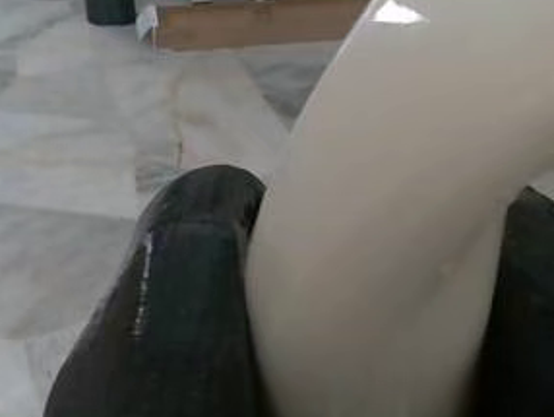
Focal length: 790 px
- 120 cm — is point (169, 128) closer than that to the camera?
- no
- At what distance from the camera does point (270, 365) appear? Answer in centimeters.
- roughly 6.5 cm
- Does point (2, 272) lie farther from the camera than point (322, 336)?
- yes
